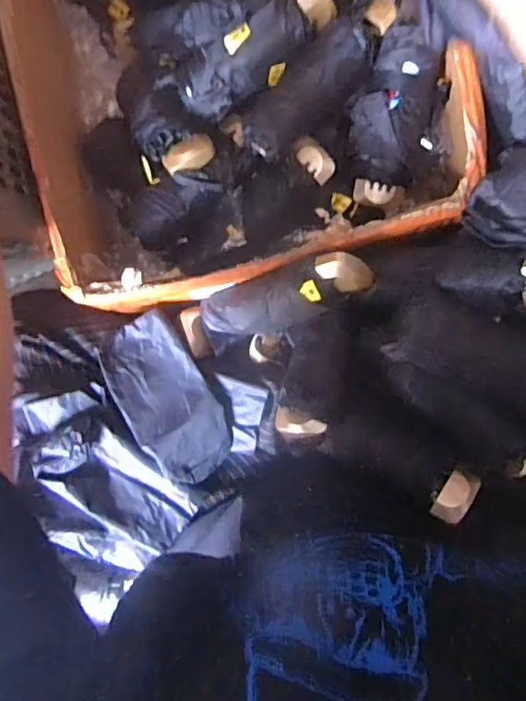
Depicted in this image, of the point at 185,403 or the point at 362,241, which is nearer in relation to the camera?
the point at 362,241

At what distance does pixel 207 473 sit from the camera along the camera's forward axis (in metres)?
0.54

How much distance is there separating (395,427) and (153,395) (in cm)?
23.1

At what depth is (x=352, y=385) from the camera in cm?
47.2

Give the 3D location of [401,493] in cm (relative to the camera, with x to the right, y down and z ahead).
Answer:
(12.3, 12.7, 47.6)

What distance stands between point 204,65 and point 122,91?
12.9cm

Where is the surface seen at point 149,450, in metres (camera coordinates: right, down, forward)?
(-0.109, 0.096, 0.517)

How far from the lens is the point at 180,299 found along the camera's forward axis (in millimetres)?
515

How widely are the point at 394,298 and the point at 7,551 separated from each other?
1.107 feet

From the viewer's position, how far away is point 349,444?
476mm

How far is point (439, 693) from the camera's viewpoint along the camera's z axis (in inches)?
17.86

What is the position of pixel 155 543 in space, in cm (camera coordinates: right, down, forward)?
(-10.5, 18.8, 52.5)

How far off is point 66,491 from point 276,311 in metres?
0.26

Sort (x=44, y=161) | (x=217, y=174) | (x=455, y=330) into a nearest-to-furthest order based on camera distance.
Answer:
1. (x=455, y=330)
2. (x=44, y=161)
3. (x=217, y=174)

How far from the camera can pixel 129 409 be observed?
1.710ft

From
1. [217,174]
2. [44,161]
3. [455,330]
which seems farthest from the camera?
[217,174]

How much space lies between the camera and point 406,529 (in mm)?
472

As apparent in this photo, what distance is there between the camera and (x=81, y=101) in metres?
0.63

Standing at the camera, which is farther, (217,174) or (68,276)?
(217,174)

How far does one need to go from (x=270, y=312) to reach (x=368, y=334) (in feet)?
0.29

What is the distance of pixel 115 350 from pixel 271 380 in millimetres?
154

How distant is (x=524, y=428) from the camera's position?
1.473 ft

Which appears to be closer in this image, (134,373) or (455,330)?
(455,330)
